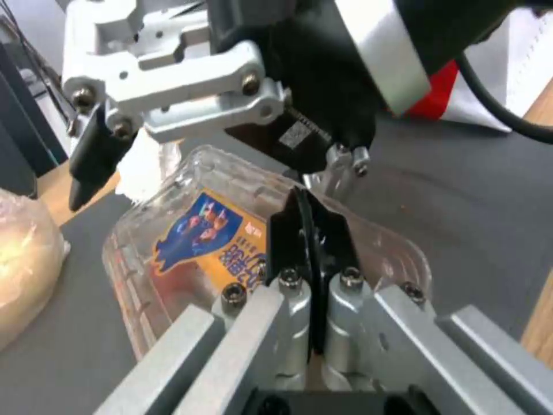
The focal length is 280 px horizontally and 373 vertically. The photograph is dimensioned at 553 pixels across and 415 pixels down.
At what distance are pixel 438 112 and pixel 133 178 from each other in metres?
0.273

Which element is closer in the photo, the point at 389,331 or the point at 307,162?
the point at 389,331

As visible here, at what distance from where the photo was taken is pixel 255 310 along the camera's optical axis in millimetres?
77

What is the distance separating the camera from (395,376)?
76 mm

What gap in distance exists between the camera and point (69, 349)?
0.628 feet

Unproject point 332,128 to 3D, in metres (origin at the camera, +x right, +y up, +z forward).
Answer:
(0.025, 0.025, 0.121)

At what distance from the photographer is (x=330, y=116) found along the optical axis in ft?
0.379

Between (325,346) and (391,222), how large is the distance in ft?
0.348

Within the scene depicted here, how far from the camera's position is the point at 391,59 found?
87 millimetres

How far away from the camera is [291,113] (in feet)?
0.368

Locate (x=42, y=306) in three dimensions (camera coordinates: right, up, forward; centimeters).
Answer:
(-19.1, -6.3, 22.7)

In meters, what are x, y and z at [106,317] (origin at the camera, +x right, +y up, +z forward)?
(-0.122, -0.062, 0.201)

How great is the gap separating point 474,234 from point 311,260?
11.1 centimetres

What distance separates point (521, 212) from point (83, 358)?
279 millimetres

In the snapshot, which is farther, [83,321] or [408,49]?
[83,321]

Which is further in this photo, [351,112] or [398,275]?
[398,275]

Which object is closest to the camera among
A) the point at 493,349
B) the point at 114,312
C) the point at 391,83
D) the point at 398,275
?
the point at 493,349

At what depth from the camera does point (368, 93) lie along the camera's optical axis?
102mm

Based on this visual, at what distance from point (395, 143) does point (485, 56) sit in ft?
0.245

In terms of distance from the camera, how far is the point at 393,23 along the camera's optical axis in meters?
0.082

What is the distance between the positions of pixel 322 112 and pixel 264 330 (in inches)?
2.78

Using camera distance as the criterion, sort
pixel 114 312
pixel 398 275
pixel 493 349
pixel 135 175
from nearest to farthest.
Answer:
pixel 493 349 < pixel 398 275 < pixel 114 312 < pixel 135 175

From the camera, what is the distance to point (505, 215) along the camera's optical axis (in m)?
0.161
